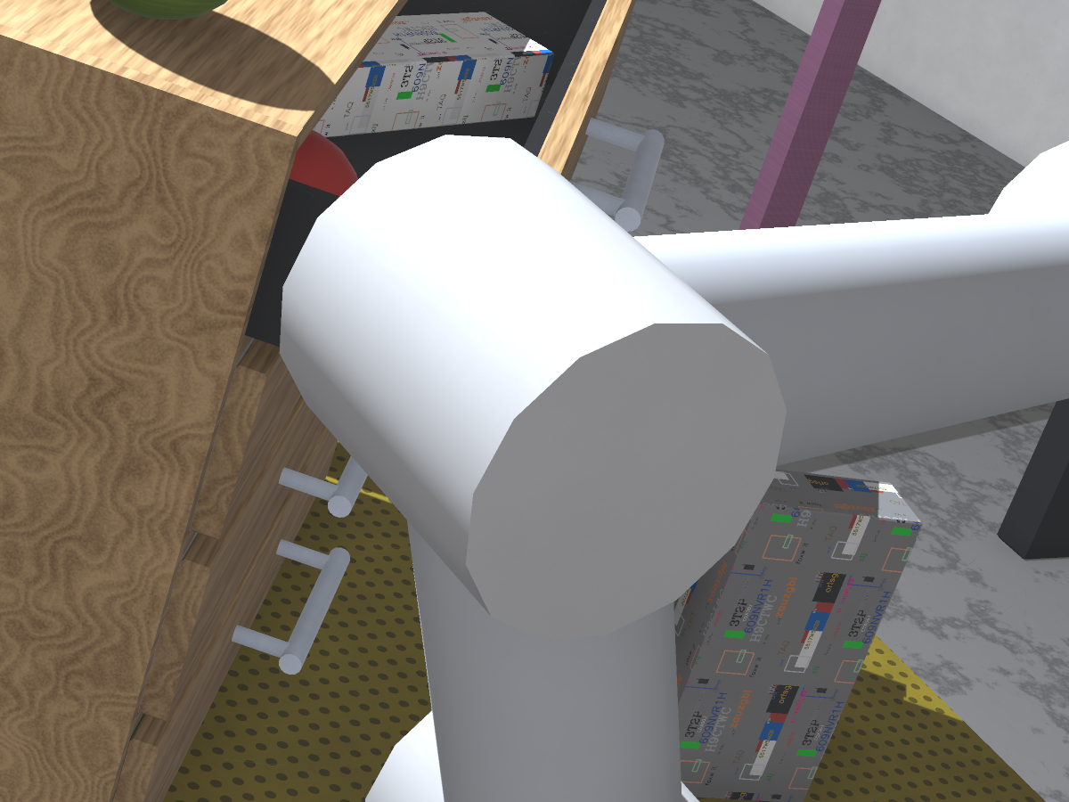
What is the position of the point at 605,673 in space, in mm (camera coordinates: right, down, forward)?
(21, 79, 713)

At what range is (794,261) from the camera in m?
0.76

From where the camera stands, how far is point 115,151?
0.87 m

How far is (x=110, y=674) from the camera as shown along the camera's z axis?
3.157 ft

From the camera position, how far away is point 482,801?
0.75 metres

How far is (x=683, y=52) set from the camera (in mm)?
4695

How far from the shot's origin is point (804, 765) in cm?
124.7

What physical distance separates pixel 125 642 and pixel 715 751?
1.229 feet

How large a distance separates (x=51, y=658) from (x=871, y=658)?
0.60 m

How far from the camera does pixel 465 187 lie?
2.221 ft

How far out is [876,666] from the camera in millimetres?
1413

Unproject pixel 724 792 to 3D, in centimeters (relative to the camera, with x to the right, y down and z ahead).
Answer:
(9.6, 19.7, 124.0)

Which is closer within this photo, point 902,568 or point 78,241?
point 78,241

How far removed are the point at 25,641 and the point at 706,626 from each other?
358 mm

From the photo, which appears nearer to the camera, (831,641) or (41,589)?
(41,589)

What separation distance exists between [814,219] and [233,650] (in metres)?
2.99

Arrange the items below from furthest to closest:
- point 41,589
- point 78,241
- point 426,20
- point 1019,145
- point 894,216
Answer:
point 1019,145 > point 894,216 > point 426,20 > point 41,589 > point 78,241
